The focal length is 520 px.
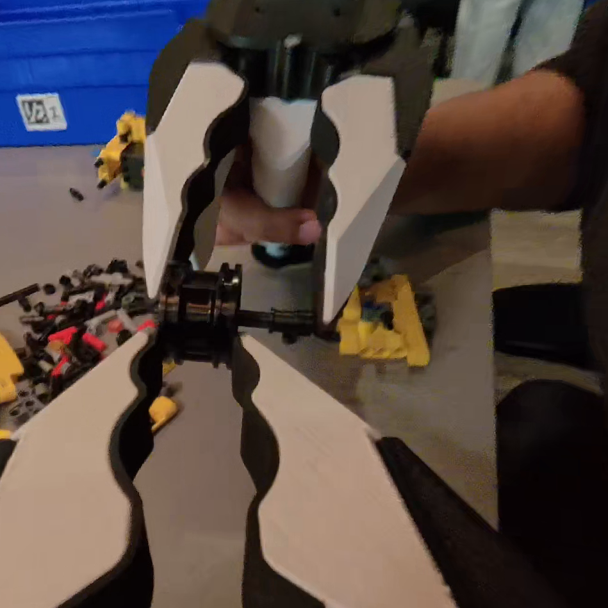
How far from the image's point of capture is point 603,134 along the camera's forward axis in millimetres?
312

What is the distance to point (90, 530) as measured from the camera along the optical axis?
67 millimetres

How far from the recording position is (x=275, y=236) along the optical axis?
0.250 m

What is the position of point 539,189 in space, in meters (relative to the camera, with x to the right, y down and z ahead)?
(0.139, -0.066, 0.377)

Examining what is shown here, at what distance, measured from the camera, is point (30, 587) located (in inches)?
2.24

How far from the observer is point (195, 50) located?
0.207m

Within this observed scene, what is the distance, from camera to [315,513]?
7.7cm

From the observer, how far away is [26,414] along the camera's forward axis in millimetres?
217

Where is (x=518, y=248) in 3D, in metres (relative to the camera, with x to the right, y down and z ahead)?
(0.599, -0.136, 1.742)

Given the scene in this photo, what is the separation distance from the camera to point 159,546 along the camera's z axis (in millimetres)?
179

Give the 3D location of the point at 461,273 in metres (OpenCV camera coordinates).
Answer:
(0.085, -0.013, 0.332)

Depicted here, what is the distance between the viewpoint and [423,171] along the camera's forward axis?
0.341 m

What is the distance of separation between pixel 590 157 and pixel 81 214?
334 mm
